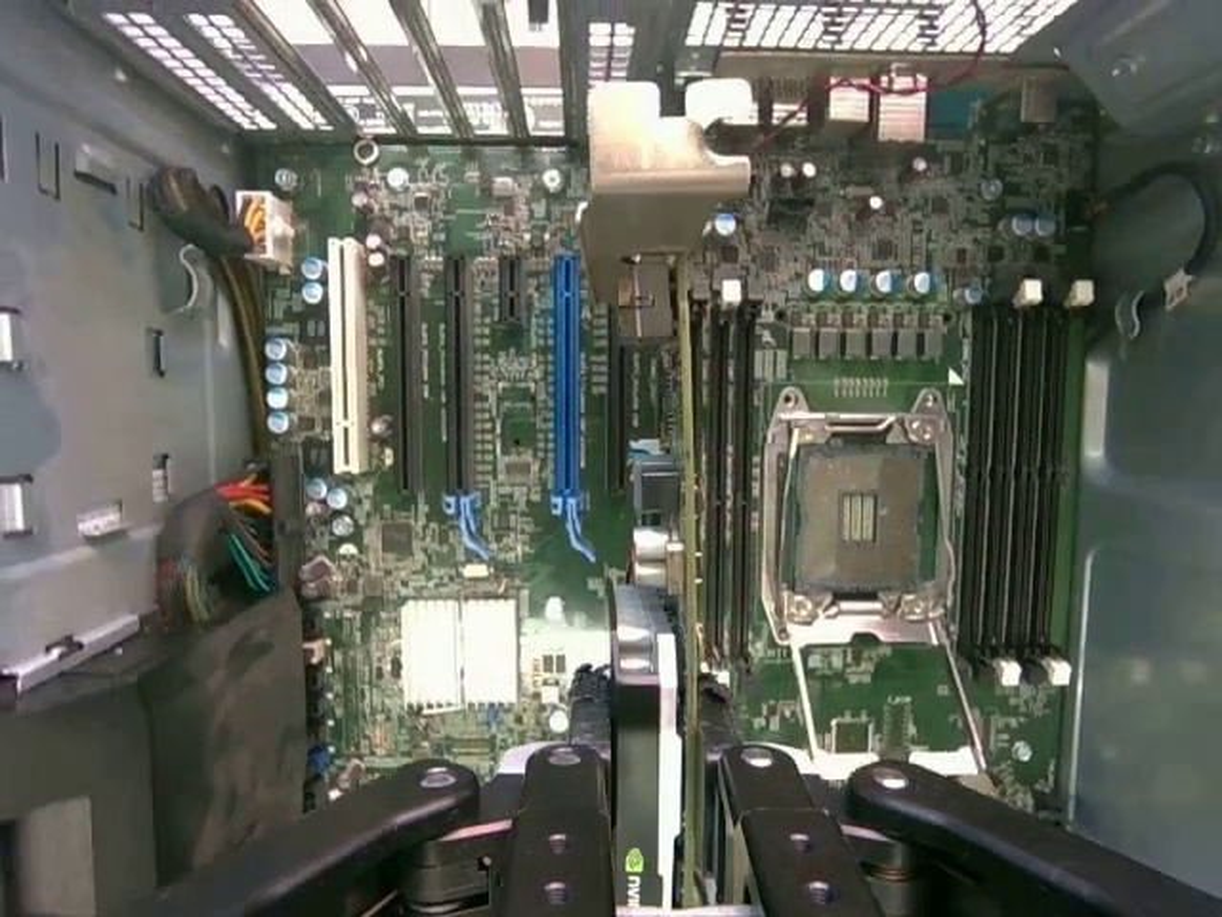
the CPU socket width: 7.5 centimeters
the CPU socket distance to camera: 29.8 centimeters
